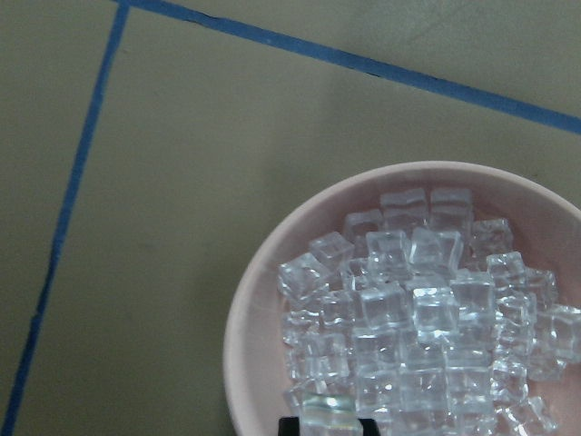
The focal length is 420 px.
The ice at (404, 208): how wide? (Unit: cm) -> around 2.4 centimetres
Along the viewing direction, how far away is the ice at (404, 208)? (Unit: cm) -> around 23.4 centimetres
